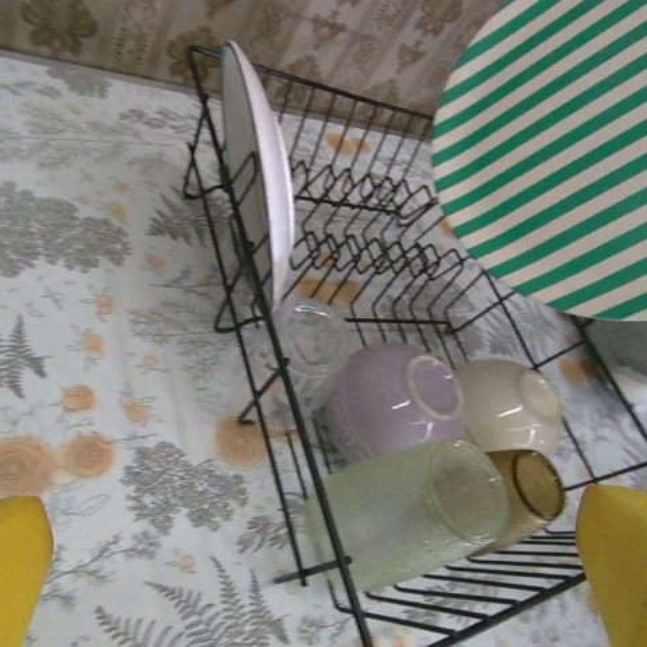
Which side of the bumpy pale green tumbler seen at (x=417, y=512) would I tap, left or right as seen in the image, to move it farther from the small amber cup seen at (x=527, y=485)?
Right.

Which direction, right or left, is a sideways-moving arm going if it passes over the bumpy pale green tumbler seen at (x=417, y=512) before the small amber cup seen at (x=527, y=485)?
Right.

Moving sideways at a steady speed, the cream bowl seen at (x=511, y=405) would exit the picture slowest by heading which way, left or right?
Left.

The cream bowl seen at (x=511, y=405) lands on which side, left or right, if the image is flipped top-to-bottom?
Right.

